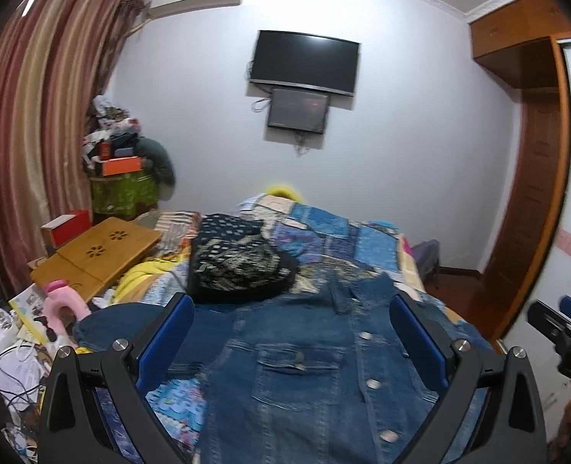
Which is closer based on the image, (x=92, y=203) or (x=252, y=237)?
(x=252, y=237)

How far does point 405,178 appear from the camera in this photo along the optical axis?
157.1cm

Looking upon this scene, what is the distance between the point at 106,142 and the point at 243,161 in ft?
3.359

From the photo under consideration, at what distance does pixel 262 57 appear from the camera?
1.265m

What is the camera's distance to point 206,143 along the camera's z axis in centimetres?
156.5

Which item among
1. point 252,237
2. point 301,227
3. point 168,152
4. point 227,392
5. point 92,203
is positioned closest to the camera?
point 227,392

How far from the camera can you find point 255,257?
0.494 meters

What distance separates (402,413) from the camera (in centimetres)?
19.3

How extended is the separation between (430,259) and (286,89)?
5.099 feet

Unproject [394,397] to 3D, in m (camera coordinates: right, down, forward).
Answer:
(0.141, 0.218, 0.227)

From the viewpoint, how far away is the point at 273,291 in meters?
0.511

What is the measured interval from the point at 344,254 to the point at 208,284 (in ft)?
1.695

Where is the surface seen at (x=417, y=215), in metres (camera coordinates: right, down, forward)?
(1.063, -0.130, 1.675)

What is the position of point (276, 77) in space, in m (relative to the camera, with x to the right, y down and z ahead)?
(-0.063, -1.023, 1.317)

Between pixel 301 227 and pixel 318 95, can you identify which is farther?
pixel 318 95

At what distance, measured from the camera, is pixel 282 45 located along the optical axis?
1224 millimetres

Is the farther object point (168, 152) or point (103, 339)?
point (168, 152)

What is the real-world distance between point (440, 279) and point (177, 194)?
7.798ft

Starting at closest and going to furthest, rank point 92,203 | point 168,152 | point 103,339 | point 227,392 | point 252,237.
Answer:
point 227,392, point 103,339, point 252,237, point 92,203, point 168,152

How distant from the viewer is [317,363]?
1.052 feet

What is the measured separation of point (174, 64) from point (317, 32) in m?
1.107

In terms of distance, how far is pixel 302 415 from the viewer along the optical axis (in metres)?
0.212

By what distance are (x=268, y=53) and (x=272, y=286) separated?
1521 millimetres
